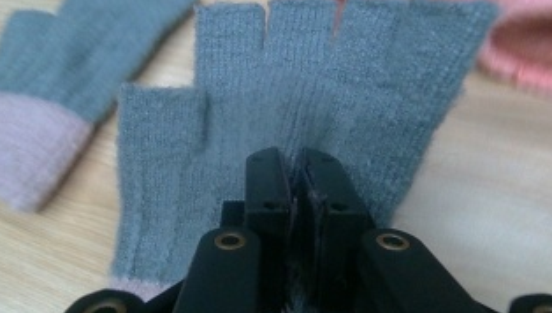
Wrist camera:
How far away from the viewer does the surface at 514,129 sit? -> Roughly 17.2 centimeters.
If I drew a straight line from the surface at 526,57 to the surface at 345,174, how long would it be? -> Roughly 13.1 centimeters.
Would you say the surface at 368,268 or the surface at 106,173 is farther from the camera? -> The surface at 106,173.
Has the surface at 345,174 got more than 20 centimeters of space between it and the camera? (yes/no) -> No.
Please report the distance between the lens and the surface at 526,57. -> Roughly 17.1 centimeters.
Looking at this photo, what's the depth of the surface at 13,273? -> Roughly 16.1 centimeters.
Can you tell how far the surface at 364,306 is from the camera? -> Roughly 7.2 centimeters.
